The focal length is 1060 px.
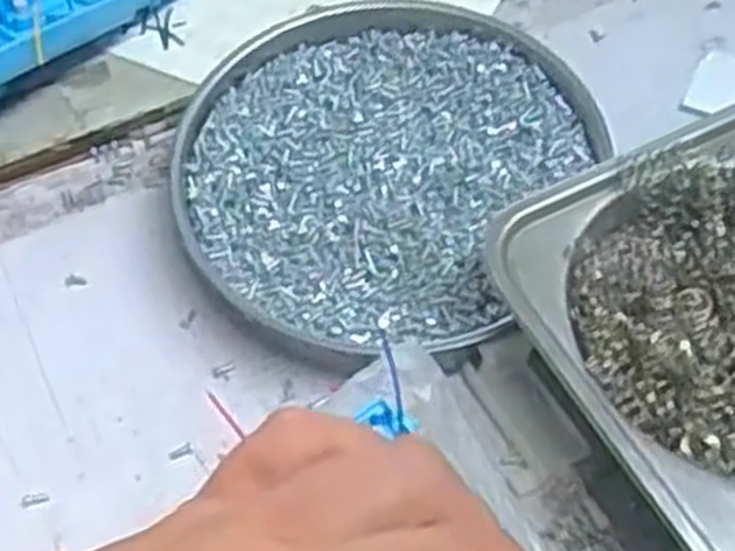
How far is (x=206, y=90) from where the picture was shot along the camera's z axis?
355 mm

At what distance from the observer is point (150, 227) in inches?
13.96

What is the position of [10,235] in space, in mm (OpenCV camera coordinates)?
(-121, -13, 354)

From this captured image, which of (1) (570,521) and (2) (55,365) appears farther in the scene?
(2) (55,365)

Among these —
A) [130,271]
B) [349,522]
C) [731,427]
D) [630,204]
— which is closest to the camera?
[349,522]

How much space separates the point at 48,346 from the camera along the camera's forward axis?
0.333 m

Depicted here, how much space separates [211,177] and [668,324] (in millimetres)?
151

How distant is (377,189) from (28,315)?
0.121m

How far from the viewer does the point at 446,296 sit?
0.324m

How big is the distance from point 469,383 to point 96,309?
0.400 ft

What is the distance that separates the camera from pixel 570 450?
0.305 m

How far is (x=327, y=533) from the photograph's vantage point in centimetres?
18.4

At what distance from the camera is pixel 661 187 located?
0.309 metres

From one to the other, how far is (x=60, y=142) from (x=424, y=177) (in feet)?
0.418

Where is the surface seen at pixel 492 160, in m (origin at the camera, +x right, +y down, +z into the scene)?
(0.041, -0.038, 0.350)

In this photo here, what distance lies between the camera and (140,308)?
0.339 meters

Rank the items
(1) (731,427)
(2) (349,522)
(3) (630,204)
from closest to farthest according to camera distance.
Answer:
(2) (349,522), (1) (731,427), (3) (630,204)

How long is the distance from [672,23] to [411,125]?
4.46 inches

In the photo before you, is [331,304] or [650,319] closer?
[650,319]

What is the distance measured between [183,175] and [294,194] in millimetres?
37

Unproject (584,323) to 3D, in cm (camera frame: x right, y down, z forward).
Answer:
(5.8, 1.3, 28.8)

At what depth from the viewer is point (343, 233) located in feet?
1.115
